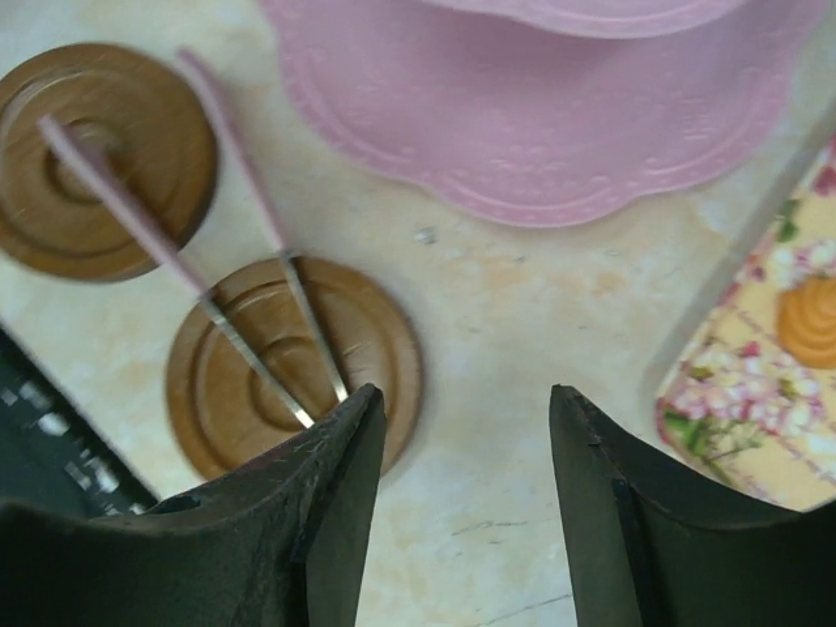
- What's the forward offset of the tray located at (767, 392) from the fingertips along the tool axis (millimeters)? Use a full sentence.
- The along-axis distance from the fingertips to the tray located at (767, 392) works out to 53 mm.
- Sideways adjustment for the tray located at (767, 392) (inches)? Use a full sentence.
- The sideways correction needed to align the end effector with the tray located at (767, 392) is 5.0 in to the right.
